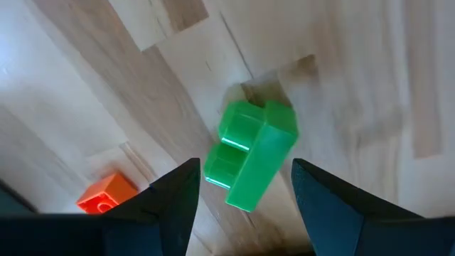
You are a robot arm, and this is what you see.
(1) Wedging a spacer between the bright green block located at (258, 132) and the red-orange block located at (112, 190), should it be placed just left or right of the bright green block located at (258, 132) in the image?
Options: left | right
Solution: left
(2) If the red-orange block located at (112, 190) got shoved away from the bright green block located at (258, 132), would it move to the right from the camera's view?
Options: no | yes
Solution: no
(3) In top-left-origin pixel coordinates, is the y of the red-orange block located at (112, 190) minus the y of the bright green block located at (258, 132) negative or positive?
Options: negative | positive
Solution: positive
